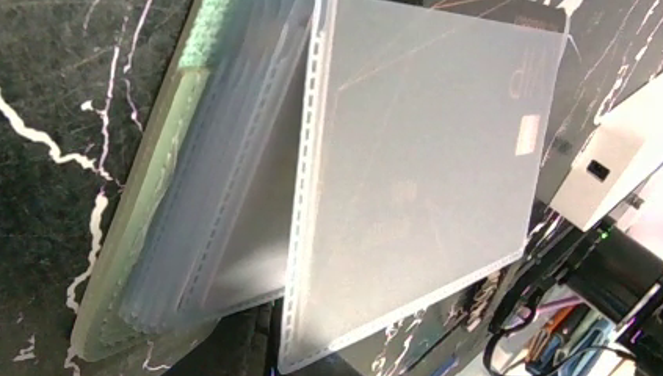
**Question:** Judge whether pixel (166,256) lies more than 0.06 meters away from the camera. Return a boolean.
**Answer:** true

